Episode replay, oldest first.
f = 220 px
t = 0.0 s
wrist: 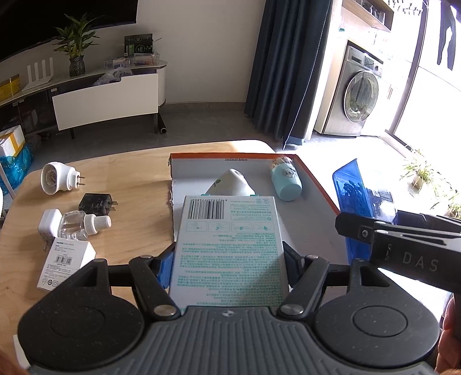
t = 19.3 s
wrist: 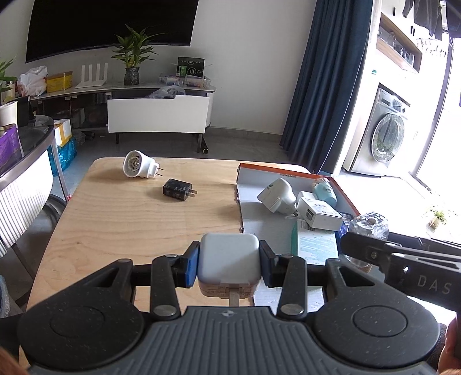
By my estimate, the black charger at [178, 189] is 0.373 metres from the camera.
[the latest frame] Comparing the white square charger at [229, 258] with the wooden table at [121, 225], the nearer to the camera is the white square charger.
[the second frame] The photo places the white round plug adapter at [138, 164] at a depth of 0.397 metres.
